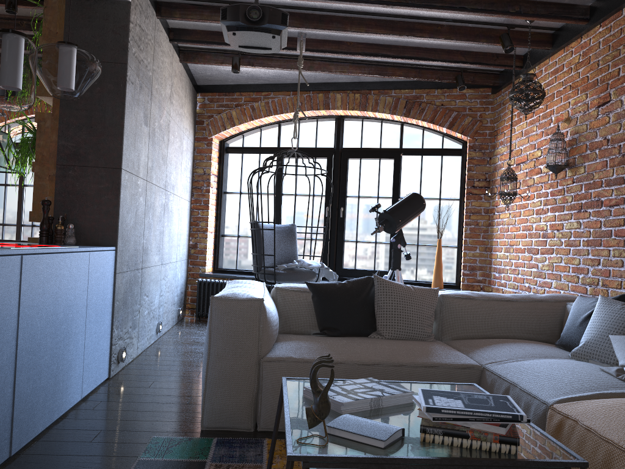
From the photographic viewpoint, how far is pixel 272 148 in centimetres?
647

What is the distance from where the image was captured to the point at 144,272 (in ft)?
13.8

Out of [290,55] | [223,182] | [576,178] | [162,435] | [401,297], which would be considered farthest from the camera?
[223,182]

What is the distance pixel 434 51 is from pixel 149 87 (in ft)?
8.21

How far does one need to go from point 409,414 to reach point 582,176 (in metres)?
2.96

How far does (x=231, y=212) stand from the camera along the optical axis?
144ft

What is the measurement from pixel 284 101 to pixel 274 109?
14 cm

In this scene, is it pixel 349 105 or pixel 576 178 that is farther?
pixel 349 105

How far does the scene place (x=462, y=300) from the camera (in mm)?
3447

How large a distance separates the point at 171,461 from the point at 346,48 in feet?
12.3

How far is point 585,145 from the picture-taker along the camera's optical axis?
3919 mm

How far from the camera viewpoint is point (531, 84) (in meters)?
4.19

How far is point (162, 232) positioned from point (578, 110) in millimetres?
3515

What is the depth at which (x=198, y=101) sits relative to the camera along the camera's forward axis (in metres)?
6.41

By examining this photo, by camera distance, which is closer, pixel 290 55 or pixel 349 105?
pixel 290 55

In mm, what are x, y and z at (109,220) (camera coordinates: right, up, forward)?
(-1291, 114, 3442)

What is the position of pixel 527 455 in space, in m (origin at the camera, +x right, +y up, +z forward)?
(0.55, -0.56, 1.39)

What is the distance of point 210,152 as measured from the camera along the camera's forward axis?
636 cm

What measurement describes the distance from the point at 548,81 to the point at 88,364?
13.4 feet

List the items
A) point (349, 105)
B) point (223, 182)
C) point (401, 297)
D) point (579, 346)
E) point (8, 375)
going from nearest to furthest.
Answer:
point (8, 375) → point (579, 346) → point (401, 297) → point (349, 105) → point (223, 182)

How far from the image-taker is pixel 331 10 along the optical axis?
415 cm

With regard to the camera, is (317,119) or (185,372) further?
(317,119)

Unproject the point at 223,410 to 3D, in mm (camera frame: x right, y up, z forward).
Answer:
(-424, -820, 2582)
